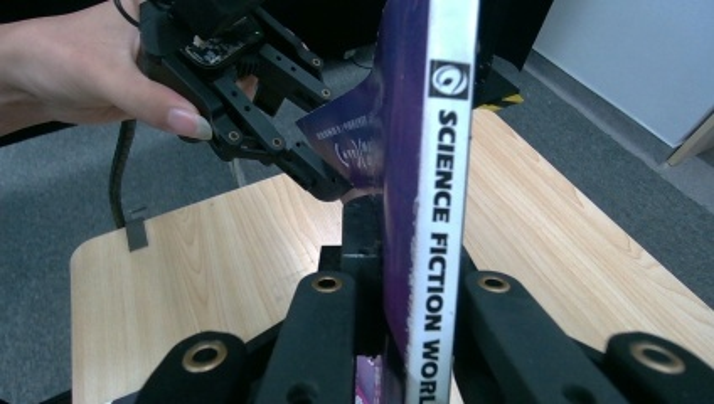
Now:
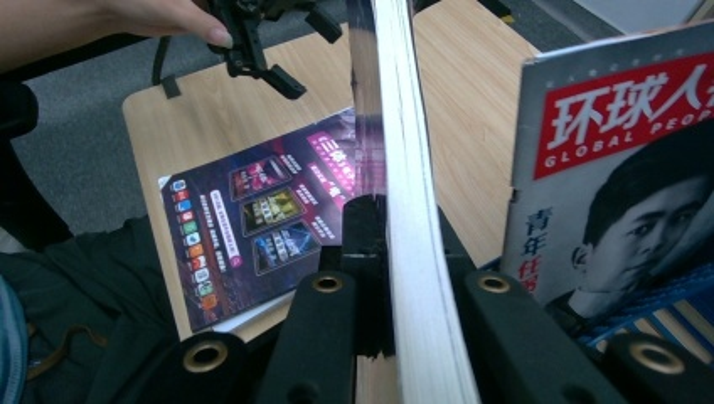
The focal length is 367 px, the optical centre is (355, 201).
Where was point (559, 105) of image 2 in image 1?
out of view
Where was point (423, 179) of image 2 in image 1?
moved
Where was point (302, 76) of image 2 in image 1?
[301, 225]
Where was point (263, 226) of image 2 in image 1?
out of view
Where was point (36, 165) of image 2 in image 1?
[0, 241]
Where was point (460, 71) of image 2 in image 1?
[496, 226]
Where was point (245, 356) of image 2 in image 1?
on the gripper
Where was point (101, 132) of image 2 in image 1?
[80, 204]
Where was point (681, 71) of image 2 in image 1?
out of view
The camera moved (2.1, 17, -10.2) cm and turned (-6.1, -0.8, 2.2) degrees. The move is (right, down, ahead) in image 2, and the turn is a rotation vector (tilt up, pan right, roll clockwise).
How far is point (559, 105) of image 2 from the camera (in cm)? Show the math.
In image 1: out of view, so can't triangulate
Depth ≈ 17.0 cm
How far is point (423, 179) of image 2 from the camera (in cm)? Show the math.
In image 1: it moved, so can't triangulate
Depth ≈ 7.5 cm
